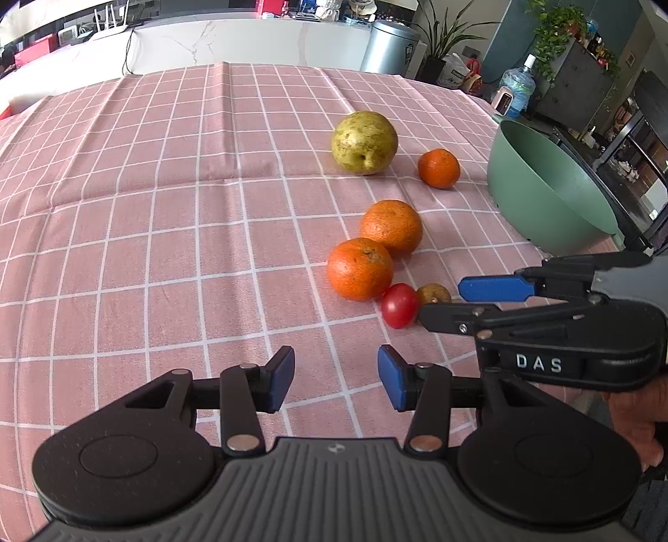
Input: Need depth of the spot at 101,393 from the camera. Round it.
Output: 14 cm
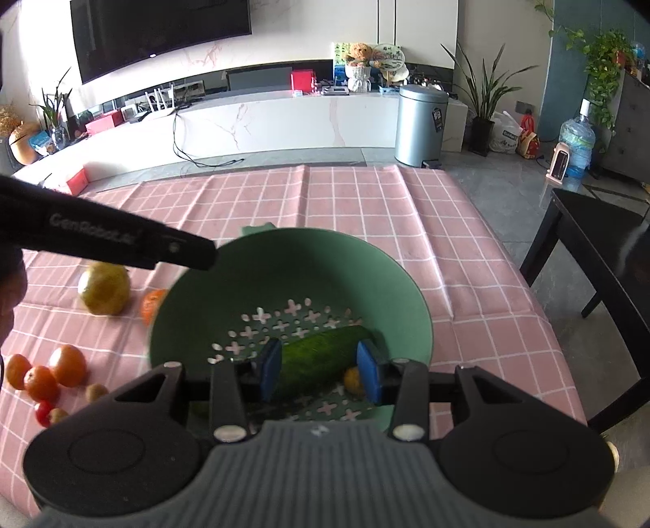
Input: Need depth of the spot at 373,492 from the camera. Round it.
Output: 4 cm
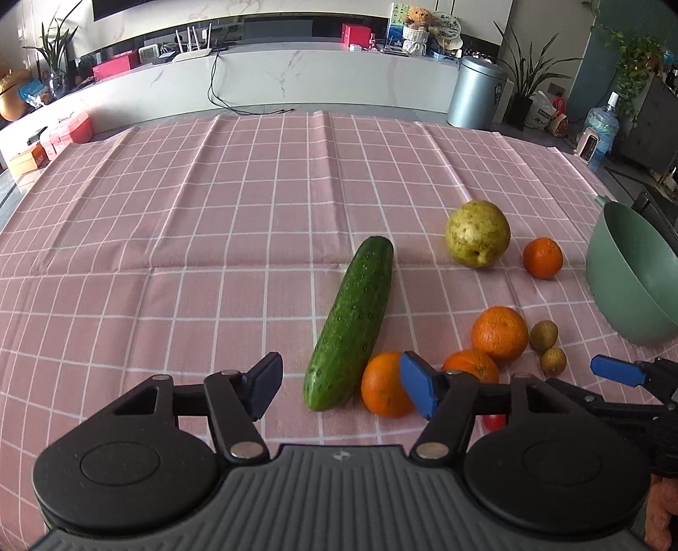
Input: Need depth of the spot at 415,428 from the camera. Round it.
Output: 20 cm
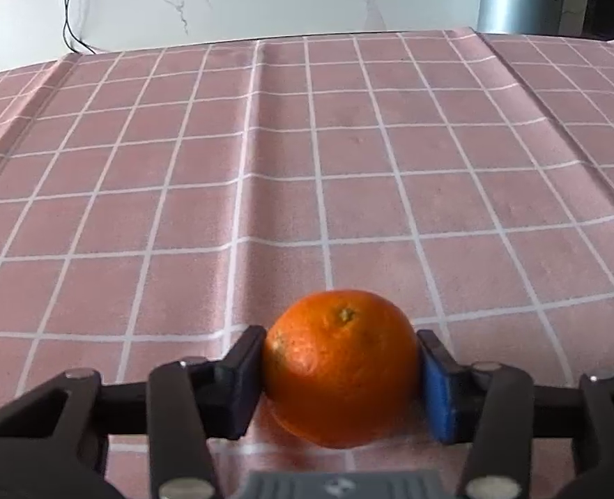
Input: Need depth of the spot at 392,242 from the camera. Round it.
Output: 22 cm
